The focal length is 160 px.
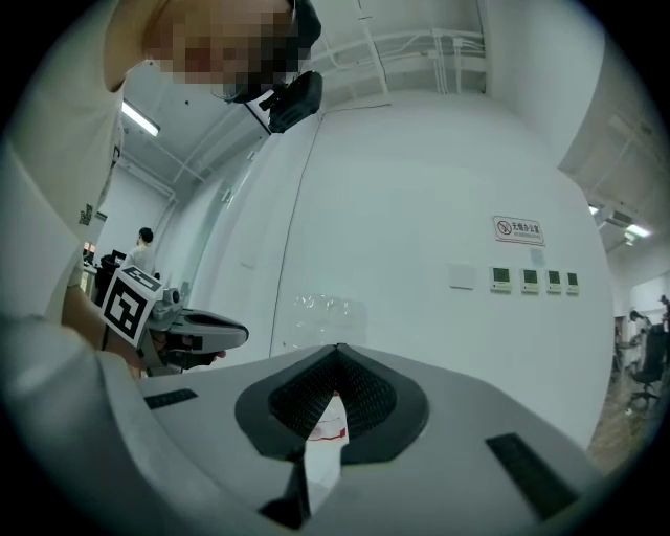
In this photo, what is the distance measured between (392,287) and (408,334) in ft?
0.586

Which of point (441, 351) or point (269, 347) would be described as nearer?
point (441, 351)

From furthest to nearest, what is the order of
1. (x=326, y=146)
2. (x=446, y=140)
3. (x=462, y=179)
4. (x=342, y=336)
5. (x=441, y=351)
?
(x=326, y=146) > (x=446, y=140) > (x=462, y=179) > (x=441, y=351) > (x=342, y=336)

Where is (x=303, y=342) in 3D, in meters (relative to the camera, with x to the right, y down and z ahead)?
(-0.082, 0.183, 0.368)

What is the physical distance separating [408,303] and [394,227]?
314mm

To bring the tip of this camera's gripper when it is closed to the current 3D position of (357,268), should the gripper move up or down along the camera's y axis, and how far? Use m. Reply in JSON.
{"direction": "up", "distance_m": 0.056}

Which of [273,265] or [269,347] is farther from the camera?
[273,265]

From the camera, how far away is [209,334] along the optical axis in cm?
15.7

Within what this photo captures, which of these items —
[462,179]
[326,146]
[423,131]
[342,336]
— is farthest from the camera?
[326,146]

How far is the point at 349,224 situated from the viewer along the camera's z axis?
0.720 metres

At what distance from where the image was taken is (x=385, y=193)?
70.1 cm

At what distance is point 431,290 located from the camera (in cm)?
51.0

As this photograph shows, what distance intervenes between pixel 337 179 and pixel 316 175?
0.601 feet

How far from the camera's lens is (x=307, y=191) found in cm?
91.7

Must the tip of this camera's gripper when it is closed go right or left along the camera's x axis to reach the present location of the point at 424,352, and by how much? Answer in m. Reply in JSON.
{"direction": "right", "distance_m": 0.304}

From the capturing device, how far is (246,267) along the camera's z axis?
0.822m

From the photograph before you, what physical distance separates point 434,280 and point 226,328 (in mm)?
604

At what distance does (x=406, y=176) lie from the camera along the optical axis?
0.686 meters

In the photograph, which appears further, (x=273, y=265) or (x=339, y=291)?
(x=273, y=265)

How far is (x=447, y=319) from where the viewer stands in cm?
46.0

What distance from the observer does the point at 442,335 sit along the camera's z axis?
45.2cm

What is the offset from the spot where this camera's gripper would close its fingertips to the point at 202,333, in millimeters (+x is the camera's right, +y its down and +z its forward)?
(-155, 25, 44)

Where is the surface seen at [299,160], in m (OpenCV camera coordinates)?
(-0.282, -0.842, 1.072)

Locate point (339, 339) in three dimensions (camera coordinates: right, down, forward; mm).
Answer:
(8, 171, 364)

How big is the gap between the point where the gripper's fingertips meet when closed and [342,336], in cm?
28.6

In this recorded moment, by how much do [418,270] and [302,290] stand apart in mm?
493

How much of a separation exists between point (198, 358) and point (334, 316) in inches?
11.29
